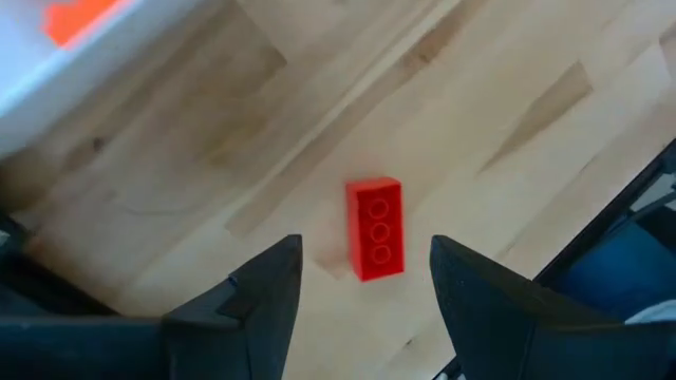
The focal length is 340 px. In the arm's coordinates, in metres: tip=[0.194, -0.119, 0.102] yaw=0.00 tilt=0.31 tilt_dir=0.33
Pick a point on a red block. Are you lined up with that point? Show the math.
Red block: pixel (374, 228)
Spot straight below the gripper: (300, 177)
Gap right in the picture ≈ 0.044 m
Gap up in the picture ≈ -0.033 m
Picture right, in the arm's axes = (cos(yaw), sin(yaw)) = (cos(0.00), sin(0.00)) = (1.000, 0.000)
Picture up, in the arm's axes = (-sin(yaw), cos(yaw)) = (0.000, 1.000)
Move = gap right · picture right + gap up · picture up = 0.044 · (1.000, 0.000) + (-0.033) · (0.000, 1.000) = (0.044, -0.033) m
New position = tip + move = (0.194, -0.119) + (0.044, -0.033) = (0.238, -0.152) m
Distance to move = √(0.044² + (-0.033)²) = 0.055 m
Lined up (within 0.02 m)? 0.055 ≥ 0.02, so no
